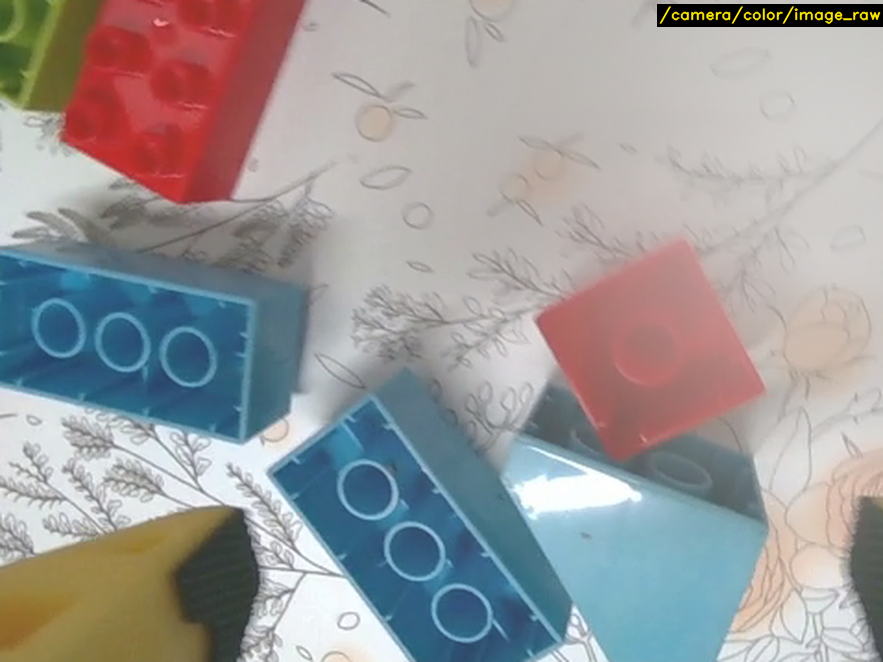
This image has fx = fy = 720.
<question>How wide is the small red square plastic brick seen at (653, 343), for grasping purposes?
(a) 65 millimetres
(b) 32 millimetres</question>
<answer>b</answer>
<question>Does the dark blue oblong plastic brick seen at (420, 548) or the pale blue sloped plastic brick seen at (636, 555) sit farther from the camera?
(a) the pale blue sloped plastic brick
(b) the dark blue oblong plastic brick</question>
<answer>b</answer>
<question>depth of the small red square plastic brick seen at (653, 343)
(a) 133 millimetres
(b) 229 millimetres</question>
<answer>a</answer>
